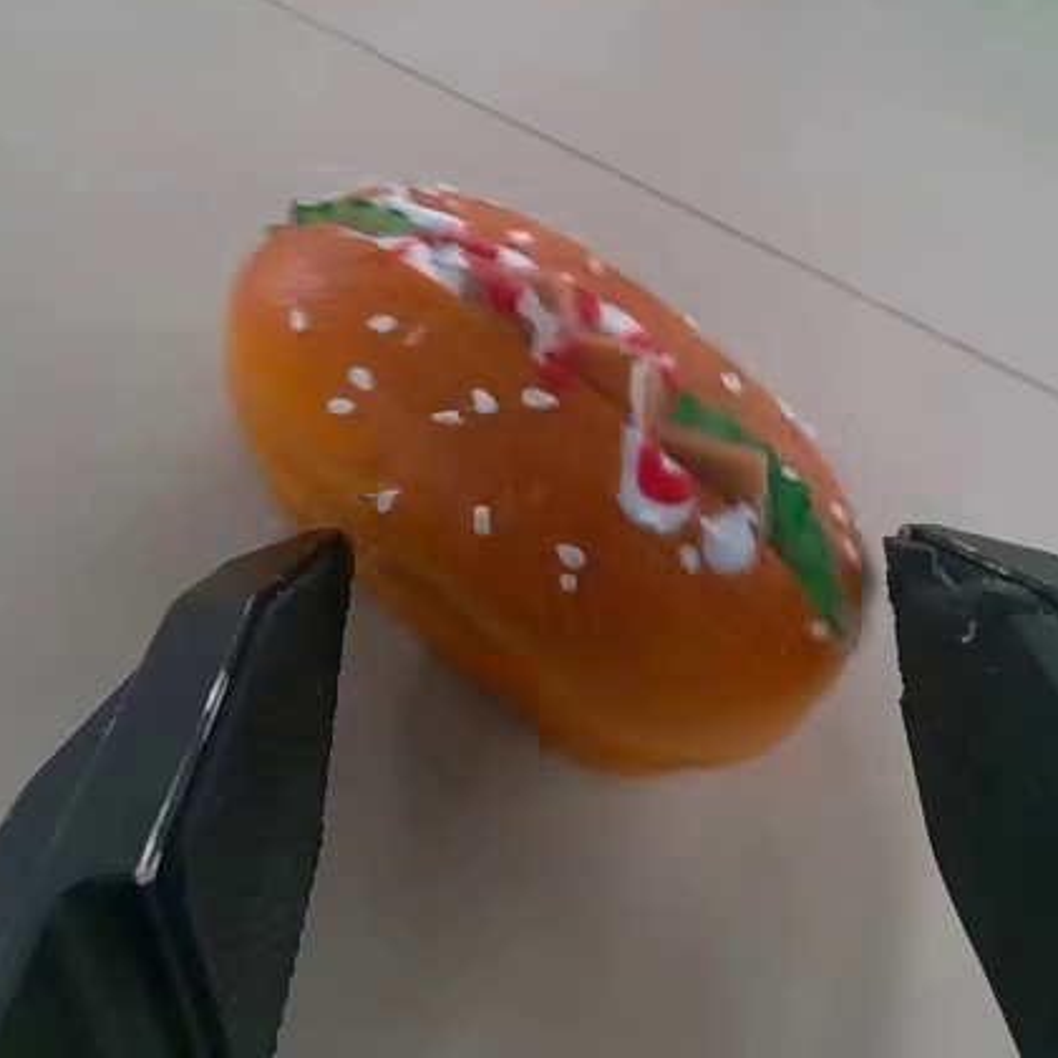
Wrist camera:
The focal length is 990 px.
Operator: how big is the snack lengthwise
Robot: Approx. 79 millimetres
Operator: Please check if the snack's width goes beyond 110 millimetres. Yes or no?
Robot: No
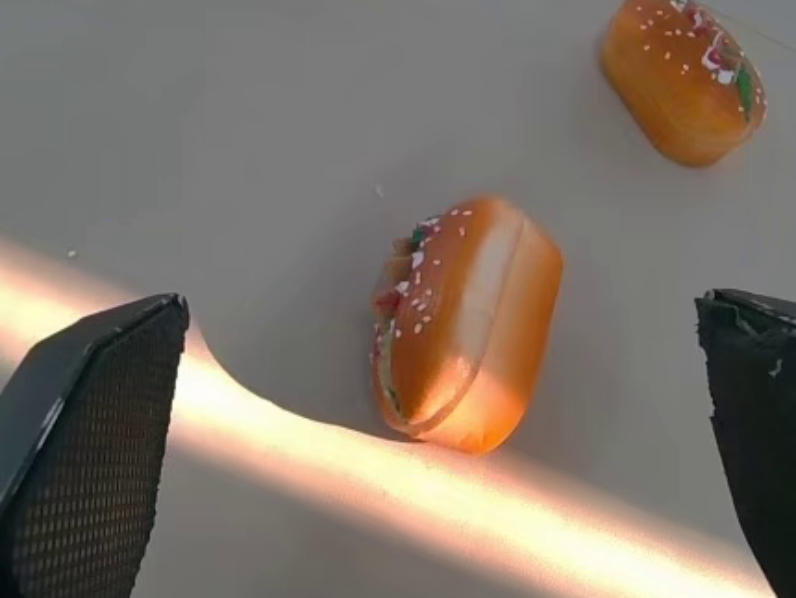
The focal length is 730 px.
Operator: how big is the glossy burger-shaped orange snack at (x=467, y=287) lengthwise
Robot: Approx. 72 millimetres
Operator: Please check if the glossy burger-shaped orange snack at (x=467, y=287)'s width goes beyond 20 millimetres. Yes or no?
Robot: Yes
